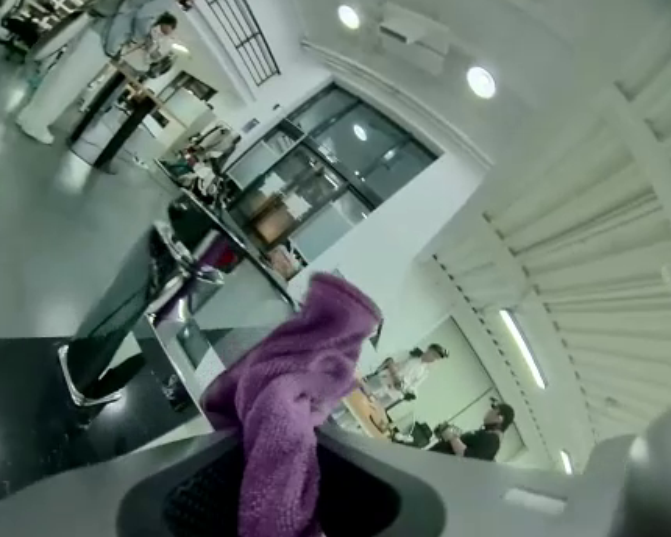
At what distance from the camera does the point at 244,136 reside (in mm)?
5169

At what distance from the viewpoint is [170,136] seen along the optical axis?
182.99 inches

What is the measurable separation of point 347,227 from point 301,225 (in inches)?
36.46

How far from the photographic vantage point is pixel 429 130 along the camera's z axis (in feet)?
15.813

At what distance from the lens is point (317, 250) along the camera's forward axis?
4878 mm

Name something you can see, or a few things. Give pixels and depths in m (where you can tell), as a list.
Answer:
- cloth (286, 426): 0.075 m
- faucet (169, 306)

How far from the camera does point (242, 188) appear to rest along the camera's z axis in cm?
519.2

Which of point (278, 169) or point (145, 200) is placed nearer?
point (145, 200)

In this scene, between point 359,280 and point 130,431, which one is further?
point 359,280

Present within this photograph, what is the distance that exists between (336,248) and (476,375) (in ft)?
11.777

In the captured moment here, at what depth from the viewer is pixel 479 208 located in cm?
229.4

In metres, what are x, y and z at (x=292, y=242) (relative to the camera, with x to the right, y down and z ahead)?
(-0.871, -0.548, 4.915)

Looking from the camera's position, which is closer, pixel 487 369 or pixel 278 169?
pixel 487 369

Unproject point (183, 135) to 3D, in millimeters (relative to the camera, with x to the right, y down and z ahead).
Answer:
(-3423, -3451, 4764)

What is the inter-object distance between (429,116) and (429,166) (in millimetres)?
1098

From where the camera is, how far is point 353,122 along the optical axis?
539.7 cm

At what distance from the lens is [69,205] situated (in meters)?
0.827

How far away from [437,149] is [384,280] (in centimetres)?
302.2
